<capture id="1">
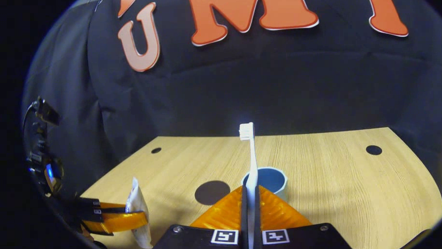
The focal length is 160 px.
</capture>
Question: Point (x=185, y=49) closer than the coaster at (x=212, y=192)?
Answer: no

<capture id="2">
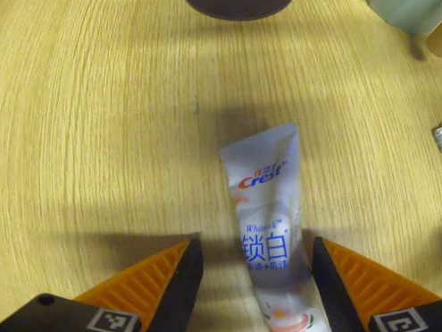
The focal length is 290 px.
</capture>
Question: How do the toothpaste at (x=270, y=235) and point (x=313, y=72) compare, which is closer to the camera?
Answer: the toothpaste at (x=270, y=235)

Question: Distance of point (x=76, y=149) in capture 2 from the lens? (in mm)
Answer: 156 millimeters

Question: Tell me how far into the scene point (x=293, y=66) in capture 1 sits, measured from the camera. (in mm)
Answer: 364 millimeters

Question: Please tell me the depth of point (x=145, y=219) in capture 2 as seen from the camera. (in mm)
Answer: 149 millimeters

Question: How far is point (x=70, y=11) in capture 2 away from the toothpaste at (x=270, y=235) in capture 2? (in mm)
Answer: 229 millimeters

